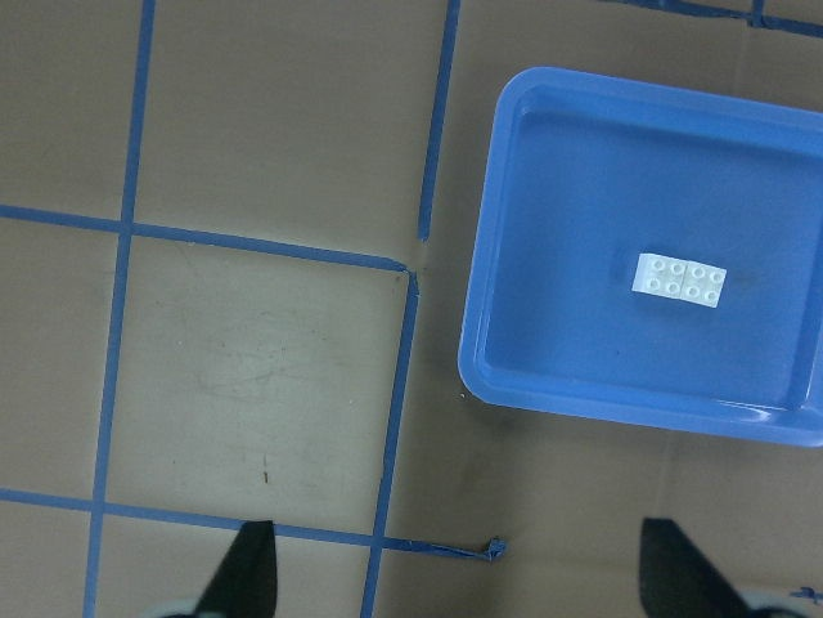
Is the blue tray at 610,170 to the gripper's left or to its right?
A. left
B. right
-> B
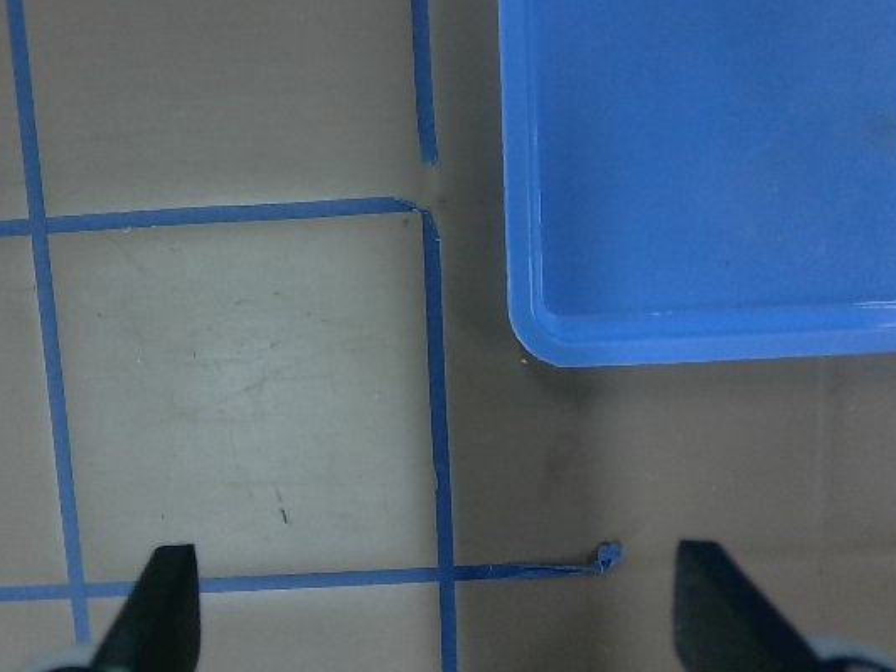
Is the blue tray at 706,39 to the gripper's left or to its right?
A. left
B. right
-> B
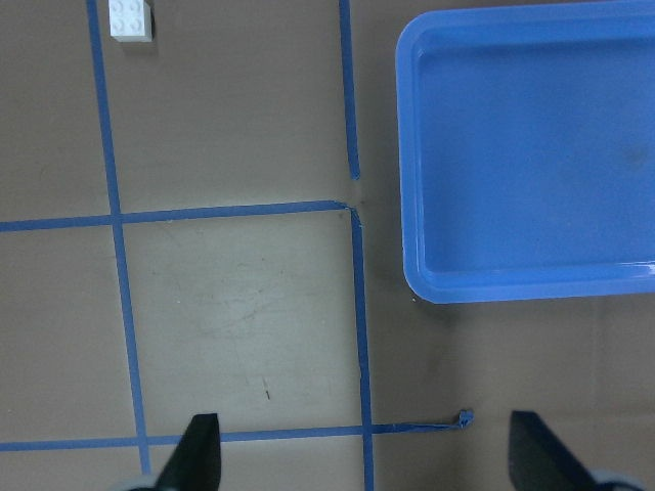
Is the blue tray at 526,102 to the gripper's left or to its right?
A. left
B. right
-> B
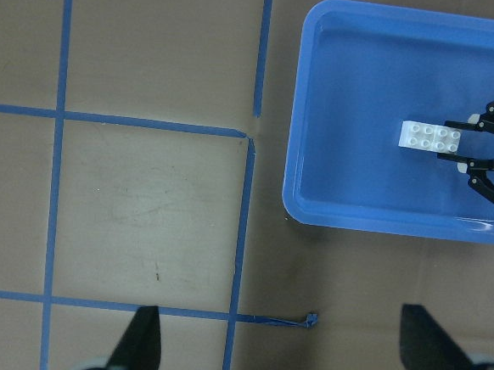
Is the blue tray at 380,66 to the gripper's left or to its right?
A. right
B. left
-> A
